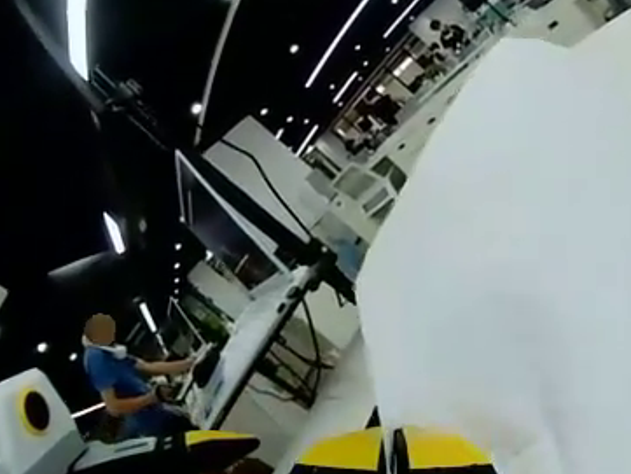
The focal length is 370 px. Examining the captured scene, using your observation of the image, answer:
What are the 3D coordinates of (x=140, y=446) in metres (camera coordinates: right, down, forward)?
(-0.124, 0.133, 0.199)

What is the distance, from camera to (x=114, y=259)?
5.395ft

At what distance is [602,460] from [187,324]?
1.45 metres

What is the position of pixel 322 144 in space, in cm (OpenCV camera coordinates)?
(7.6, -139.4, 546.4)

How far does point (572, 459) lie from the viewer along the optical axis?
11.9cm

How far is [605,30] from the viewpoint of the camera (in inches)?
21.73

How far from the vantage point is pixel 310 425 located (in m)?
0.46

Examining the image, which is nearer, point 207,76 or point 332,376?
point 332,376

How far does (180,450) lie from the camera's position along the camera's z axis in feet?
0.64

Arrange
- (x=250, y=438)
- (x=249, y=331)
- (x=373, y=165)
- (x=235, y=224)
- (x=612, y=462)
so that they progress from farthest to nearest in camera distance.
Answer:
(x=373, y=165)
(x=249, y=331)
(x=235, y=224)
(x=250, y=438)
(x=612, y=462)

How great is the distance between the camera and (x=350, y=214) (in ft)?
11.82

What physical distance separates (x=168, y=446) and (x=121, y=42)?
3.36 meters

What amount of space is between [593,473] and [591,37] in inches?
36.62

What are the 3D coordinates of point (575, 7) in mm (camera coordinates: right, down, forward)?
(1336, -1342, 1376)

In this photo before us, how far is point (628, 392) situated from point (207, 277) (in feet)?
20.74

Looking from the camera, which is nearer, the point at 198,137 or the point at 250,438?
the point at 250,438

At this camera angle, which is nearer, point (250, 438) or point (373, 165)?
point (250, 438)

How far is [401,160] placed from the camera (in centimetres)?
282.5

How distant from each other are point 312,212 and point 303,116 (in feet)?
5.90

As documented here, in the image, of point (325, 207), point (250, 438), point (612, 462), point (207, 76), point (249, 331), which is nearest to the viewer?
point (612, 462)

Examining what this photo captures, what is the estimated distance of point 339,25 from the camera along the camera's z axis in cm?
474.7

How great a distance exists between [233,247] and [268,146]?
454.7 centimetres

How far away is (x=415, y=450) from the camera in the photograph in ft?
0.27
